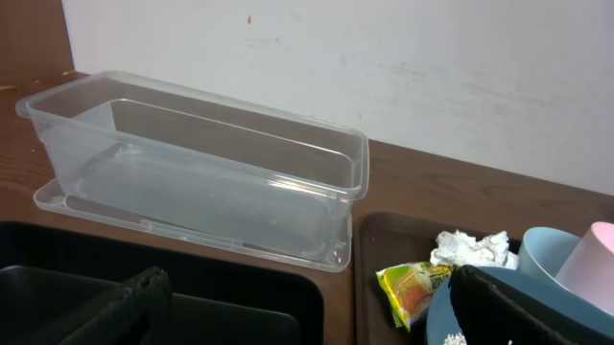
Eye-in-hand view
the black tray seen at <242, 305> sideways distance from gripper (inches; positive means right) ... -2.2
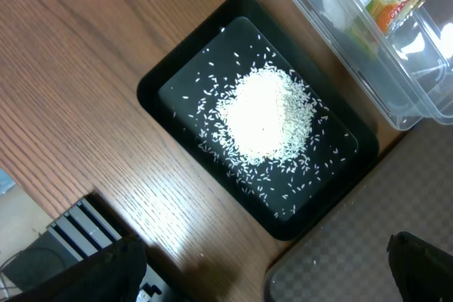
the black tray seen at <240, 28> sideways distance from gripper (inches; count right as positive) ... -1.4
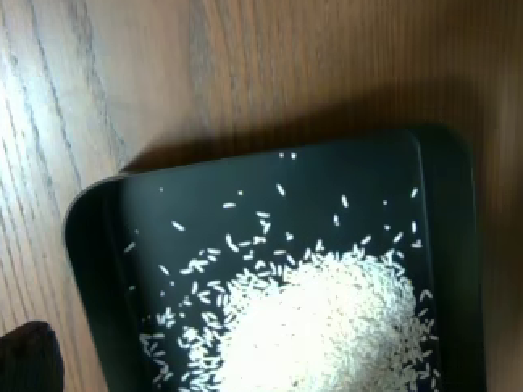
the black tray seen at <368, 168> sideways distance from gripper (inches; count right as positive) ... 1.5
